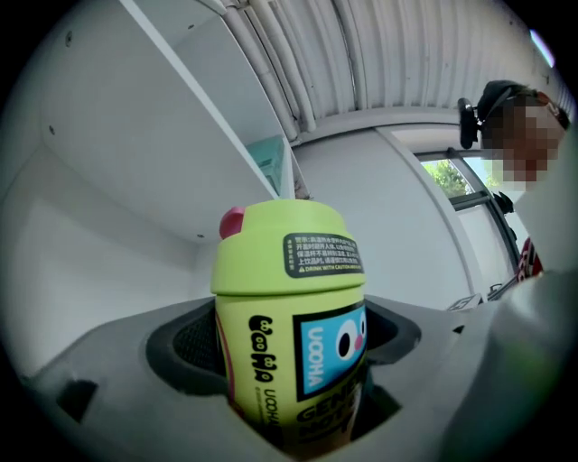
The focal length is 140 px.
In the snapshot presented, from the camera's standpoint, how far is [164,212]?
170mm

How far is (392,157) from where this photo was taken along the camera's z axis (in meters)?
0.808

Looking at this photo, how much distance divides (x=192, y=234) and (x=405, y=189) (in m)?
1.042

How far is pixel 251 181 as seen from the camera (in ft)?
0.466

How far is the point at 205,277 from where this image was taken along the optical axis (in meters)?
0.248

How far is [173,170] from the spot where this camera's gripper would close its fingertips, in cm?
17.6

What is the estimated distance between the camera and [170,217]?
184 mm

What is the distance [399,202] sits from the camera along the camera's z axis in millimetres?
656

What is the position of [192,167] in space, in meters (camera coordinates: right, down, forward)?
(-0.099, -0.064, 0.115)

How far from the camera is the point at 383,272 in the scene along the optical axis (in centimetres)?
54.5

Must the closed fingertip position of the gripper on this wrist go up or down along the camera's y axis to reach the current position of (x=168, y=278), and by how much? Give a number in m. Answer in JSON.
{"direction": "down", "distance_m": 0.041}

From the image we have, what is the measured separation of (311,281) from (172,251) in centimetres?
29.3

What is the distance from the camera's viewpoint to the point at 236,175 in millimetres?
132

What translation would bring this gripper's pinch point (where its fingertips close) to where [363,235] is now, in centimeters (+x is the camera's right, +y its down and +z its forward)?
(37.4, -2.5, 54.6)

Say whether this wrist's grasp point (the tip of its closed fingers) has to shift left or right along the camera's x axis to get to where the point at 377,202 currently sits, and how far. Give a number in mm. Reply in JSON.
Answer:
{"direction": "right", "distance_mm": 499}

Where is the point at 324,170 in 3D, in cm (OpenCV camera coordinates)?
(26.0, -43.9, 95.4)

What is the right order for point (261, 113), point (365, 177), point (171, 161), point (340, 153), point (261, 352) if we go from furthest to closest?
1. point (340, 153)
2. point (365, 177)
3. point (261, 113)
4. point (171, 161)
5. point (261, 352)

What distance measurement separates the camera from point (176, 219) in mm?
190

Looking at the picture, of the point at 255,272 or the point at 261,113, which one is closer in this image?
the point at 255,272

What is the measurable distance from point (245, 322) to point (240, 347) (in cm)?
2.2

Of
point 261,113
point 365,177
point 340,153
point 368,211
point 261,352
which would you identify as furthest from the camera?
point 340,153

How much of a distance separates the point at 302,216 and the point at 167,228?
0.898 feet

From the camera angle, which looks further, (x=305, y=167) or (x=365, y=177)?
(x=305, y=167)

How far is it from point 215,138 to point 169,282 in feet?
0.888

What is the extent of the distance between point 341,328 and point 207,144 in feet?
0.574

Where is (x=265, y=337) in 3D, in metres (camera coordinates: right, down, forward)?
(-0.015, 0.064, 0.068)

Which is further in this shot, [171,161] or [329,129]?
[329,129]
